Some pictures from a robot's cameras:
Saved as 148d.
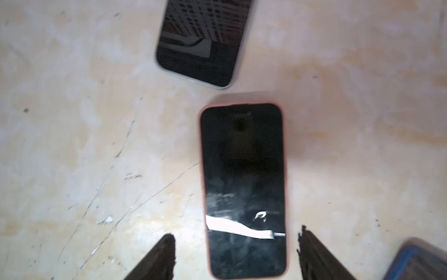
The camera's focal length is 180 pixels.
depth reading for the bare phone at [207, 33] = 0.156 metres
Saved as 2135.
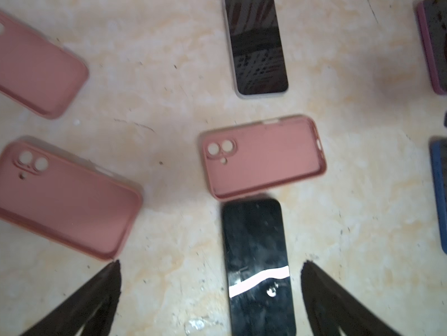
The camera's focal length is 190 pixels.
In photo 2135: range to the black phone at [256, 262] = 0.220 metres
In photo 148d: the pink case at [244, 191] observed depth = 0.165 metres
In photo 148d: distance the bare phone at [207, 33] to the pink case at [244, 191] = 0.132 metres
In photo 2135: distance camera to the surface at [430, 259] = 0.265 metres
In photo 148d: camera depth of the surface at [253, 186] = 0.164 metres
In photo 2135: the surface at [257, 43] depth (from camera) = 0.251 metres
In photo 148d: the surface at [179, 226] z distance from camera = 0.174 metres
